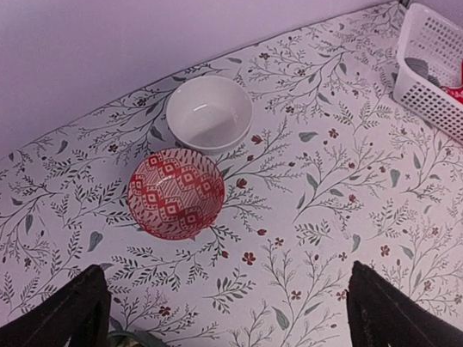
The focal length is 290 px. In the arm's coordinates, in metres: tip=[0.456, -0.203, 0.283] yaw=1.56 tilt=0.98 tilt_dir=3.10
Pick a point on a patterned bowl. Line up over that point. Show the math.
Patterned bowl: at (176, 184)
Where the gripper would land: (219, 291)
Error right in the picture ≈ -0.059 m
Error up in the picture ≈ 0.140 m
Picture right, in the arm's axes = (cos(yaw), sin(yaw)) = (cos(1.56), sin(1.56)) = (0.011, 1.000)
Picture up, in the arm's axes = (-sin(yaw), cos(yaw)) = (-1.000, 0.011)
Move = error right · picture right + error up · picture up = -0.059 · (0.011, 1.000) + 0.140 · (-1.000, 0.011) = (-0.141, -0.057) m
Goal = tip + move = (0.456, -0.203) + (-0.141, -0.057) = (0.315, -0.260) m
Length of the move = √((-0.141)² + (-0.057)²) = 0.152 m
Already lined up (within 0.02 m)? 0.152 ≥ 0.02, so no
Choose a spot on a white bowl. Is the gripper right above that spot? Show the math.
White bowl: at (209, 110)
Where the gripper would land: (219, 291)
Error right in the picture ≈ -0.018 m
Error up in the picture ≈ 0.251 m
Picture right, in the arm's axes = (cos(yaw), sin(yaw)) = (cos(1.56), sin(1.56)) = (0.011, 1.000)
Picture up, in the arm's axes = (-sin(yaw), cos(yaw)) = (-1.000, 0.011)
Move = error right · picture right + error up · picture up = -0.018 · (0.011, 1.000) + 0.251 · (-1.000, 0.011) = (-0.251, -0.015) m
Goal = tip + move = (0.456, -0.203) + (-0.251, -0.015) = (0.205, -0.218) m
Length of the move = √((-0.251)² + (-0.015)²) = 0.251 m
Lined up (within 0.02 m)? 0.251 ≥ 0.02, so no
